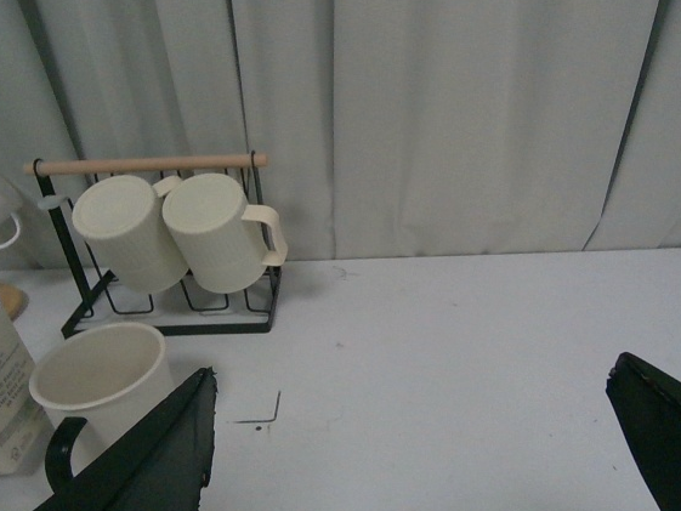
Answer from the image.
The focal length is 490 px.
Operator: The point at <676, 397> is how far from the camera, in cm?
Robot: 7.9 cm
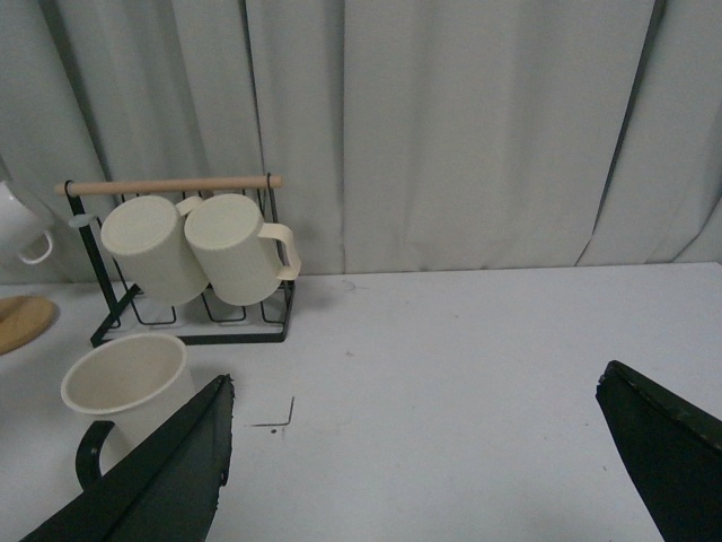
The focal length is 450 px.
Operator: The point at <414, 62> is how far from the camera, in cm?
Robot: 47.5 cm
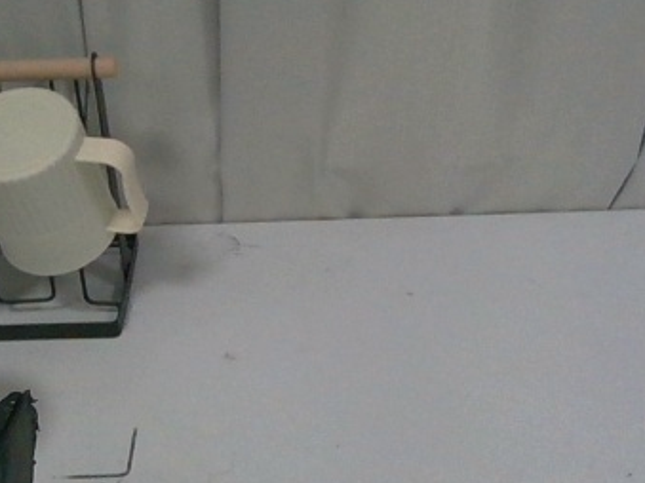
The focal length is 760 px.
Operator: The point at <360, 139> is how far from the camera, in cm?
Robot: 60.6 cm
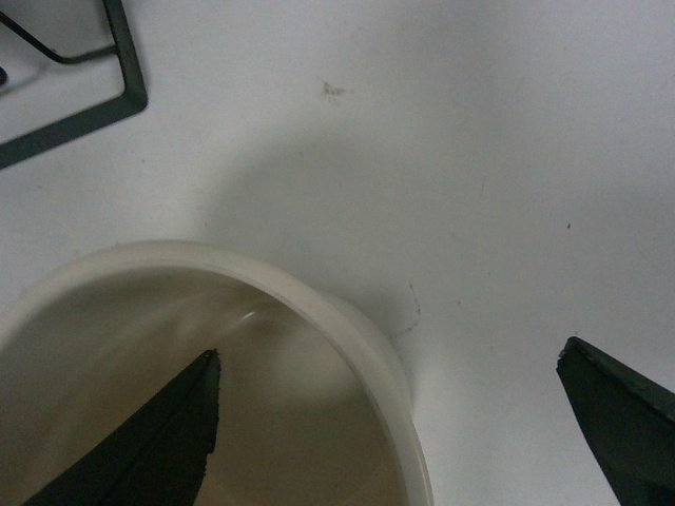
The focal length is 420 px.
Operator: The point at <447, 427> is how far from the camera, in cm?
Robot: 14.4 cm
